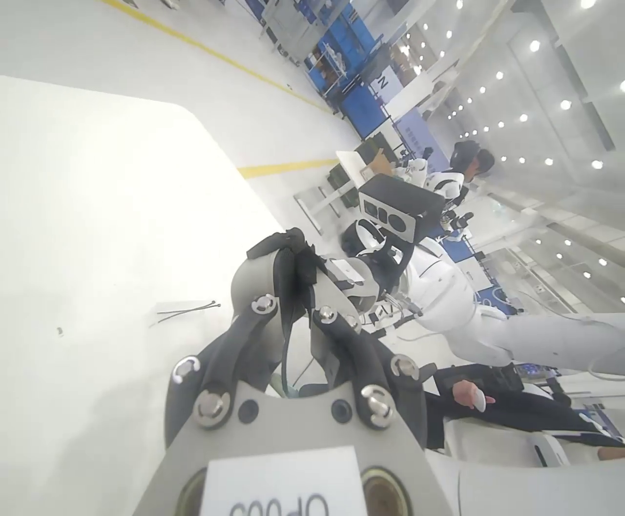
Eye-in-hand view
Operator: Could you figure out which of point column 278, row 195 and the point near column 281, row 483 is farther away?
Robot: Point column 278, row 195
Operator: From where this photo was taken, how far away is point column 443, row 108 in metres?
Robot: 5.97 metres
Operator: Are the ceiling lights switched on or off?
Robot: The ceiling lights are switched on.
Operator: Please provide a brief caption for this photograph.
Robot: Robotic gripper beside a white table
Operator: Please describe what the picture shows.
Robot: The picture shows a tilted view from a robotic gripper beside a white tabletop, with white robotic equipment, a seated person's dark-clothed legs and a large, brightly lit indoor workspace in the background.
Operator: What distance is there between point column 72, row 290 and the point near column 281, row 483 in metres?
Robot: 0.38 metres
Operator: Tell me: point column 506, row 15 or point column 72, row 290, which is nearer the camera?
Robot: Point column 72, row 290
